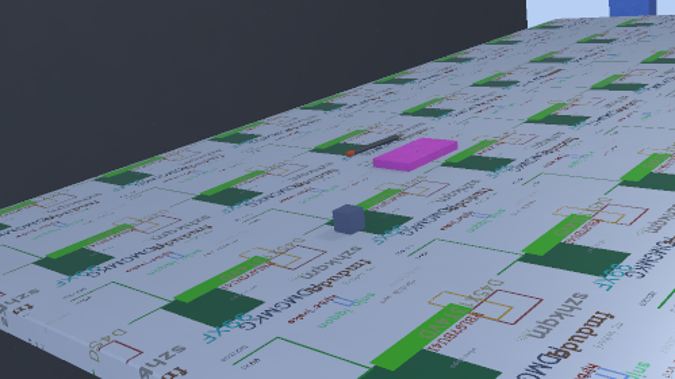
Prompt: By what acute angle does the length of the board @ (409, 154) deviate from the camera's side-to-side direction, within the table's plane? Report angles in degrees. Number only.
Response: 49

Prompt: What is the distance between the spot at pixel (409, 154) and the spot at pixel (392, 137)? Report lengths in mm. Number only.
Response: 125

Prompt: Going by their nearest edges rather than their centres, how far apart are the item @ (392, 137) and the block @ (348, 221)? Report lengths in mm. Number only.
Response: 269

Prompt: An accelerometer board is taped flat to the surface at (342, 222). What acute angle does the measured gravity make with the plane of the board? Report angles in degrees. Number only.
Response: 1

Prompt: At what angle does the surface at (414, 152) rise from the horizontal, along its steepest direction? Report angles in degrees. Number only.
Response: 2

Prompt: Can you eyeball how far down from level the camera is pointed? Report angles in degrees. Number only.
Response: 18

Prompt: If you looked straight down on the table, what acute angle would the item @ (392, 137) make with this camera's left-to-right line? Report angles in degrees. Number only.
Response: 43

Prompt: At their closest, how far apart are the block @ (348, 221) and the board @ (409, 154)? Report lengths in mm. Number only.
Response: 188

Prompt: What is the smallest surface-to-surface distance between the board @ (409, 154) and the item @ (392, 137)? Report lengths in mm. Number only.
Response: 54

